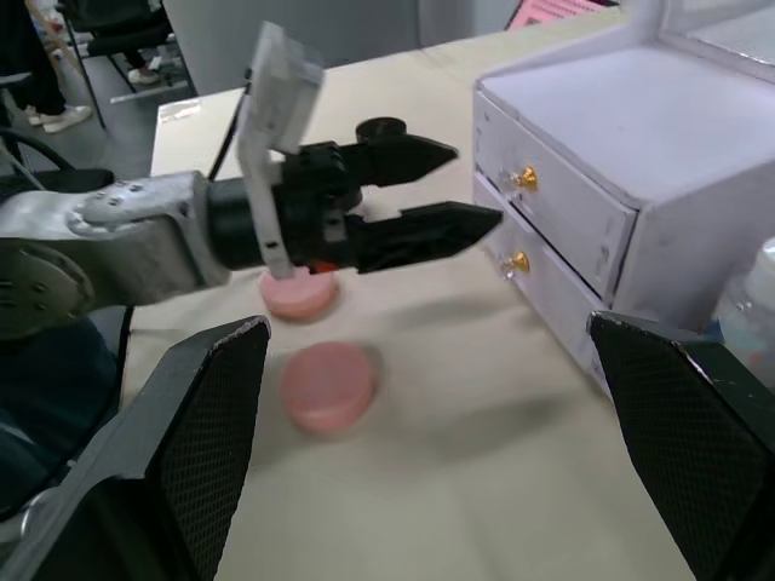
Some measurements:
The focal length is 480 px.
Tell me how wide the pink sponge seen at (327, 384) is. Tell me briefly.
Best guess: 5.3cm.
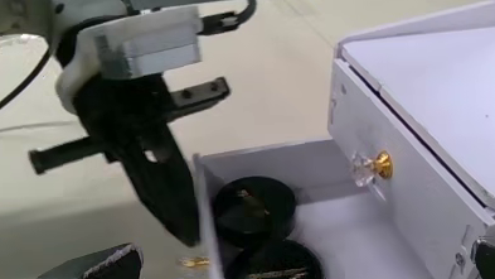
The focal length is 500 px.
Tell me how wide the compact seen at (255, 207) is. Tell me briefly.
Best guess: 4.9cm.
